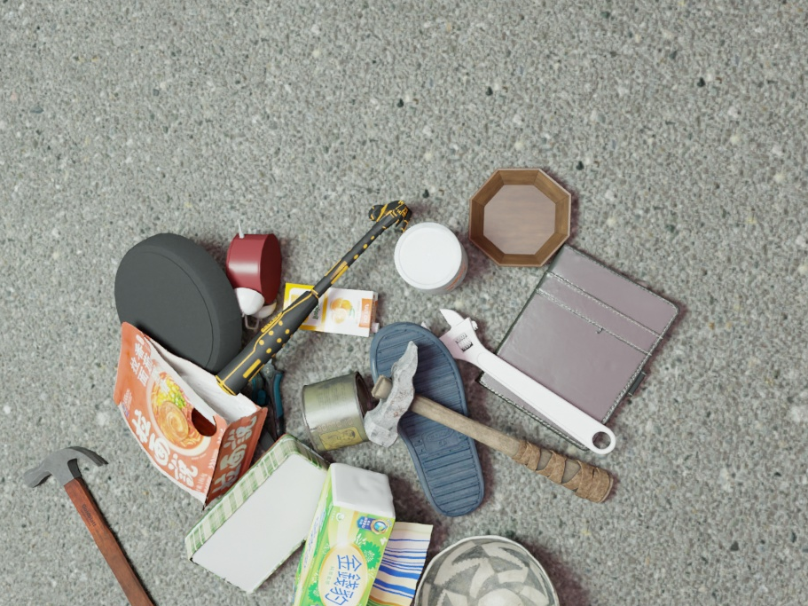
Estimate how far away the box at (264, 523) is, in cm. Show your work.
Edges: (322, 458), (210, 572)
Physical span ~ 20.5 cm
Span in pixels = sqrt((322 - 210)**2 + (572 - 458)**2) = 160 px
Focal length ~ 810 px
Depth = focal length * physical span / span in pixels = 810 * 20.5 / 160 = 103.8 cm
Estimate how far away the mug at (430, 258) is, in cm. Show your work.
Edges: (393, 258), (467, 258)
Physical span ~ 9.2 cm
Span in pixels = 467 - 393 = 74 px
Depth = focal length * physical span / span in pixels = 810 * 9.2 / 74 = 100.7 cm
